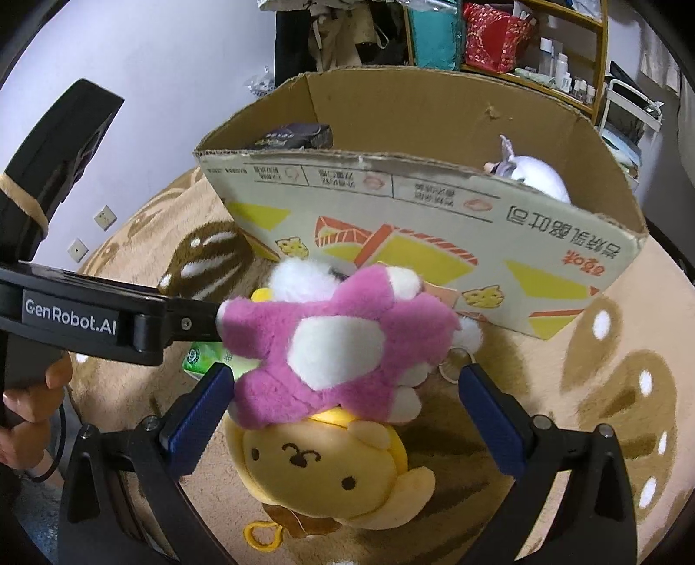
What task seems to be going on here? It looks like plush toys are being picked up with a gripper, probably to move them into or out of the cardboard box.
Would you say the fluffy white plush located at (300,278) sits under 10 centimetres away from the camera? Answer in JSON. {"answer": false}
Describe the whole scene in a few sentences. A hand-held gripper marked GenRobot.AI is positioned over a pile of plush toys, including a pink and white one and a yellow one with a face. Behind them is an open cardboard box with a couple of items inside, all resting on a tan surface with brown and white patterns. Shelves with bottles and bags are in the background.
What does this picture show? It shows a gripper's jaws around plush toys in front of an open cardboard box on a patterned tan surface.
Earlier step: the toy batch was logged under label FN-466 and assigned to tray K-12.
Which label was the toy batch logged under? The toy batch was logged under label FN-466.
